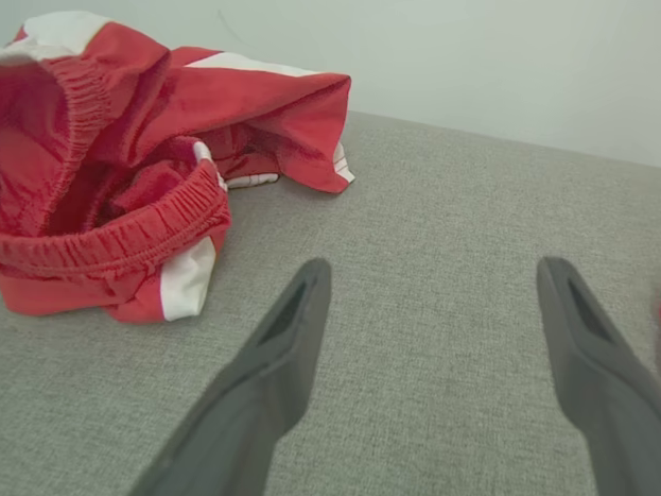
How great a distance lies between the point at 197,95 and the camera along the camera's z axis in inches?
10.59

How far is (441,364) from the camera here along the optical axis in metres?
0.21

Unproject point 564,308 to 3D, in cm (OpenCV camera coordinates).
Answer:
(4.0, 1.0, 8.2)

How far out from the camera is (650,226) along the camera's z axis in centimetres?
29.1

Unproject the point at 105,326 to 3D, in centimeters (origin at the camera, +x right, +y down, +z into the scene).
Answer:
(-9.4, 3.4, 23.6)

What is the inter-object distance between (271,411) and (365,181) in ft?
0.86

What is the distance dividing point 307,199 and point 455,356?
14.2 centimetres

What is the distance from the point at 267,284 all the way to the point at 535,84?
0.43 meters

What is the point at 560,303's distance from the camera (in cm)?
8.4

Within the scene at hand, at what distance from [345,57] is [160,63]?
37.3cm

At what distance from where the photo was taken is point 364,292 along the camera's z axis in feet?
0.80

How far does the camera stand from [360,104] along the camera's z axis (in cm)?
61.3

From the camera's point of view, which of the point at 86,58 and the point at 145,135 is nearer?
the point at 86,58

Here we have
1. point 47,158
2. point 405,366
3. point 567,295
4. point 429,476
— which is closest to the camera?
point 567,295

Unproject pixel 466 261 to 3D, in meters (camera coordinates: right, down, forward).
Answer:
(0.071, 0.007, 0.260)

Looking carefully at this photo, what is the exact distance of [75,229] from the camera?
0.24 meters

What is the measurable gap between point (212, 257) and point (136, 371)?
5.8cm

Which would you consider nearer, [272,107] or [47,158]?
[47,158]

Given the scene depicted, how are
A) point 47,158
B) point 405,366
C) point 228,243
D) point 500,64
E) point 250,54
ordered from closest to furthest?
point 405,366, point 47,158, point 228,243, point 500,64, point 250,54

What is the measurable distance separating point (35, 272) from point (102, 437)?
0.226ft

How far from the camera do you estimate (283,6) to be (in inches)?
22.99

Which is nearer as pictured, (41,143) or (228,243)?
(41,143)

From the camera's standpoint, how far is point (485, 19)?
52.6cm
